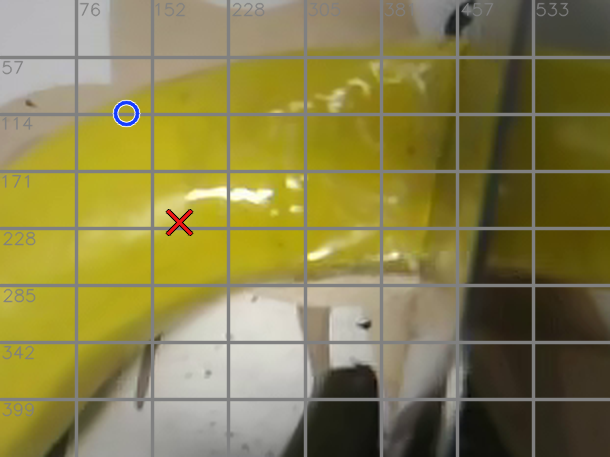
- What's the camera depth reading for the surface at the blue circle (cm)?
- Depth: 11.5 cm.
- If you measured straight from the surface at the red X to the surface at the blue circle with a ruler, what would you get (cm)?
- My estimate is 1.5 cm.
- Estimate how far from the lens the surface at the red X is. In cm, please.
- Maybe 11.3 cm.
